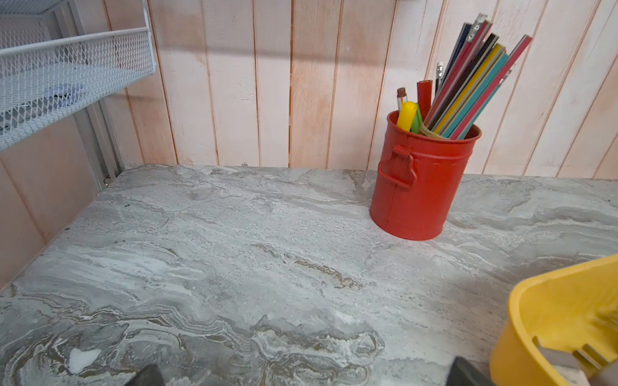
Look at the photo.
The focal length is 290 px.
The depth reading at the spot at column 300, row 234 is 32.9 centimeters.
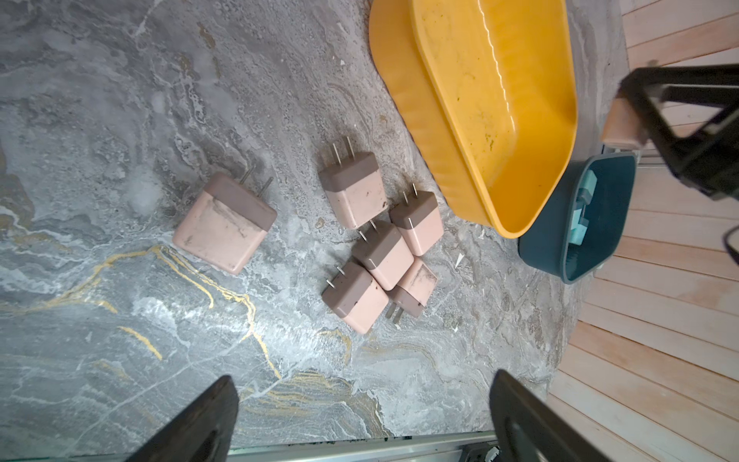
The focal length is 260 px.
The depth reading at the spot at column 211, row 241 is 14.5 centimeters.
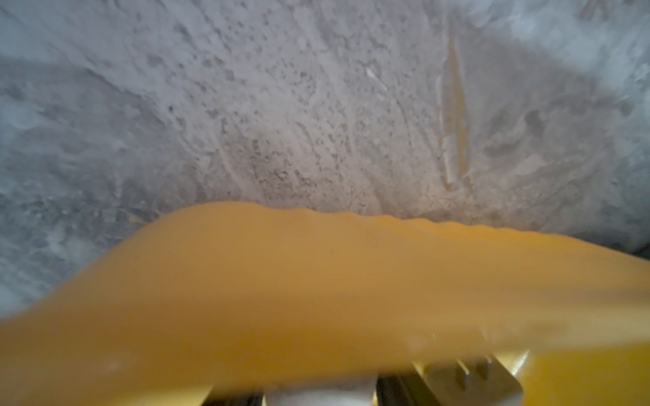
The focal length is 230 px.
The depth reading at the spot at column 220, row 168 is 7.2 centimeters.
